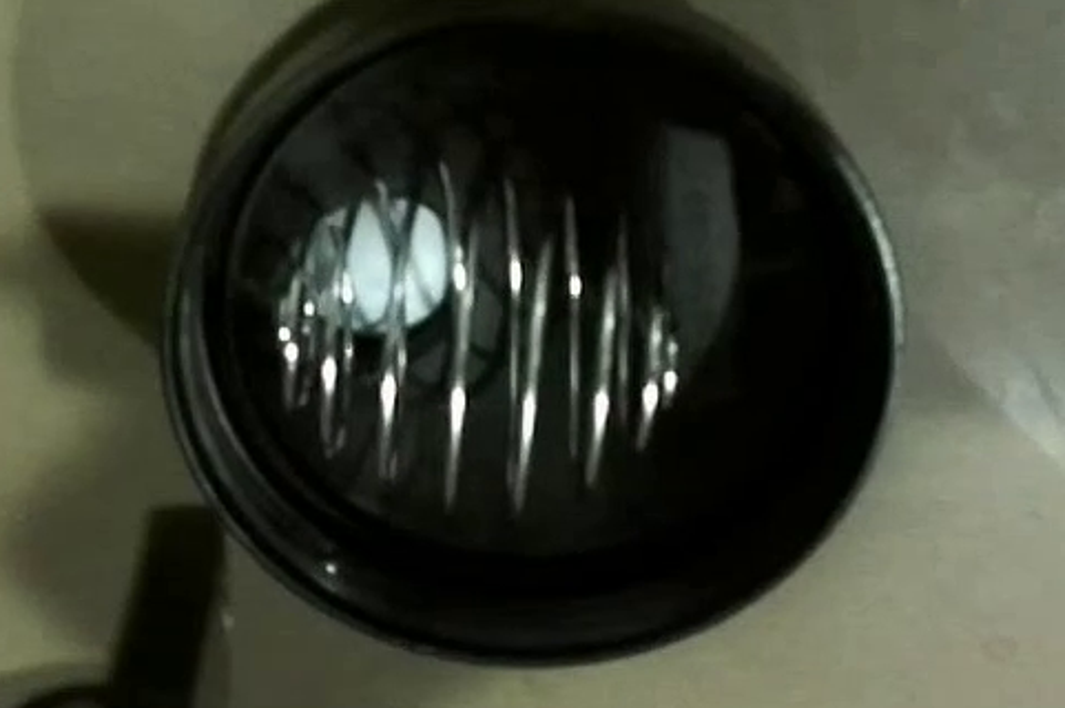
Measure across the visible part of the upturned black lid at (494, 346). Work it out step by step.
True span ≈ 9.4 cm
Opposite edges: (270, 571), (773, 69)
Apparent span = √((773 − 270)² + (571 − 69)²) = 711 px
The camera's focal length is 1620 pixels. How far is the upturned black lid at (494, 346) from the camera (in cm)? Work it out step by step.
Depth = focal length × true span ÷ apparent span = 1620 × 9.4 ÷ 711 = 21.4 cm
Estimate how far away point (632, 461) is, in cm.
22.7
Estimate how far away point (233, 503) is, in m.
0.223
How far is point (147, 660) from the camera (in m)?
0.126
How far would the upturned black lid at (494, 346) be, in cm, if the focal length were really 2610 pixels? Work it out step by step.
Depth = focal length × true span ÷ apparent span = 2610 × 9.4 ÷ 711 = 34.5 cm
